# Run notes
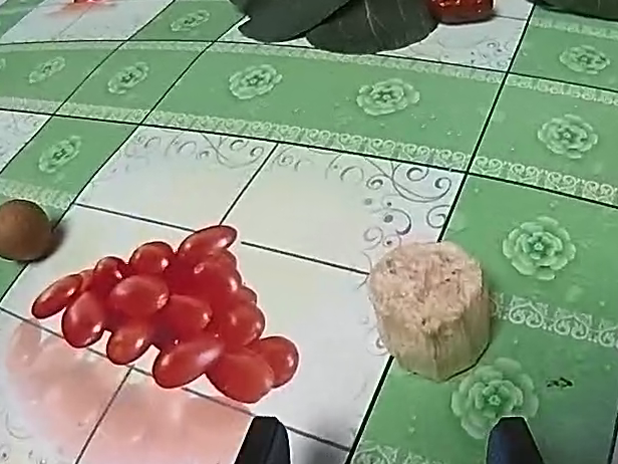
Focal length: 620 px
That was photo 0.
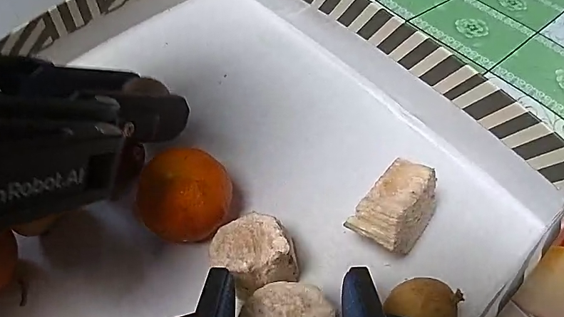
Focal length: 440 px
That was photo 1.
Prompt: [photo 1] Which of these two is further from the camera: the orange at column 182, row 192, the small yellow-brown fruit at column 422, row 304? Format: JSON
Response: {"estimate": "orange"}

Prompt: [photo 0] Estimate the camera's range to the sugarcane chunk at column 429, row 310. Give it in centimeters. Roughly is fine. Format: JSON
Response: {"estimate_cm": 14}

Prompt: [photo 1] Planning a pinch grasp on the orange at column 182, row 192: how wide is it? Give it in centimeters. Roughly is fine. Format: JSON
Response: {"estimate_cm": 3}

